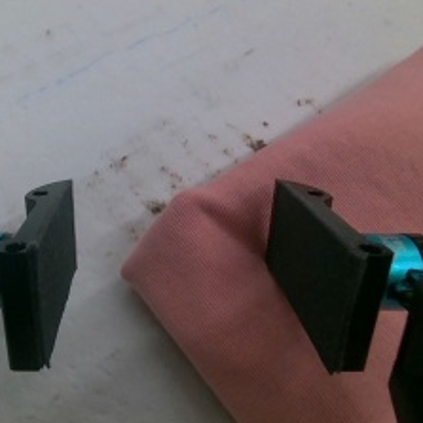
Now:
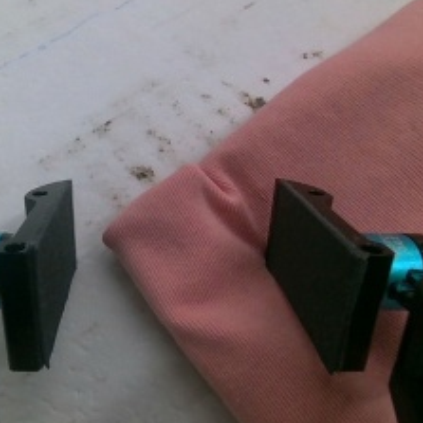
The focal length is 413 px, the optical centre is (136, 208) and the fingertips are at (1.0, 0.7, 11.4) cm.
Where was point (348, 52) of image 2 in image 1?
[338, 103]
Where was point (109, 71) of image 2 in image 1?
[123, 108]
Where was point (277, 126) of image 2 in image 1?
[279, 162]
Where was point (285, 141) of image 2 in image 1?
[287, 175]
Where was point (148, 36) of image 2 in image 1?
[159, 76]
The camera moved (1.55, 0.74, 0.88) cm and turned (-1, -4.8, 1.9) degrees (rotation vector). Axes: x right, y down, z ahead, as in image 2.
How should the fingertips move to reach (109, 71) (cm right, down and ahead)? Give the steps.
Same point in image 1: (123, 108)
Lens distortion: small
Without the rotation = (123, 108) rotated by (1, 4.8, -1.9) degrees = (154, 100)
Parallax in x = 154 - 109 = 45 px
Pixels from centre = 154 - 136 = 18 px
Depth = (focal length * move right - pixels from centre * move ahead) / parallax = (413 * 1.55 - 18 * 0.88) / 45 = (640.15 - 15.84) / 45 = 624.31 / 45 = 13.9 cm
Right of the camera = (x - centre x) * depth / focal length = (109 - 136) * 13.9 / 413 = -0.9 cm
Down from the camera = (y - centre y) * depth / focal length = (71 - 208) * 13.9 / 413 = -4.6 cm
Offset = (right, down, depth) - fingertips = (-0.9, -4.6, 13.9) - (1.0, 0.7, 11.4) = (-1.9, -5.3, 2.5) cm
Between the fingers? no
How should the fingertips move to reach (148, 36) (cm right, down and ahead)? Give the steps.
Same point in image 1: (159, 76)
Lens distortion: small
Without the rotation = (159, 76) rotated by (1, 4.8, -1.9) degrees = (190, 66)
Parallax in x = 190 - 148 = 42 px
Pixels from centre = 190 - 136 = 54 px
Depth = (focal length * move right - pixels from centre * move ahead) / parallax = (413 * 1.55 - 54 * 0.88) / 42 = (640.15 - 47.52) / 42 = 592.63 / 42 = 14.1 cm
Right of the camera = (x - centre x) * depth / focal length = (148 - 136) * 14.1 / 413 = 0.4 cm
Down from the camera = (y - centre y) * depth / focal length = (36 - 208) * 14.1 / 413 = -5.9 cm
Offset = (right, down, depth) - fingertips = (0.4, -5.9, 14.1) - (1.0, 0.7, 11.4) = (-0.6, -6.6, 2.7) cm
Between the fingers? no
